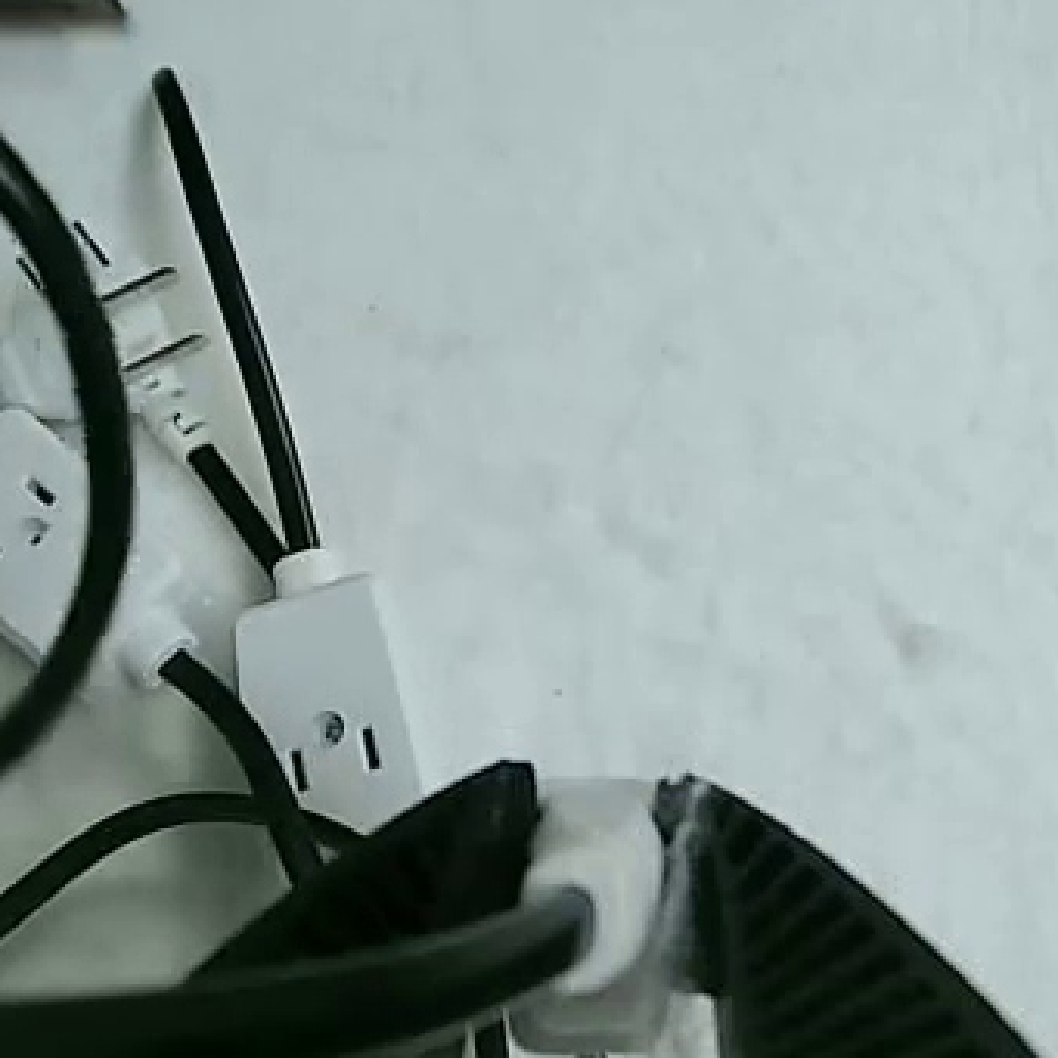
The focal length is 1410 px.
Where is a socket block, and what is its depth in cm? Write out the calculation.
Position in the image: (330, 705)
Edges: (254, 716), (394, 674)
Size in pixels = √((394 - 254)² + (716 - 674)²) = 146 px
Real size ≈ 2.3 cm
Depth = focal length × real size / size in pixels = 1410 × 2.3 / 146 = 22.2 cm
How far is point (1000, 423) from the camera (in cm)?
26.2
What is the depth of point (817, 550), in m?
0.253
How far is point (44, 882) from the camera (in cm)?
23.0
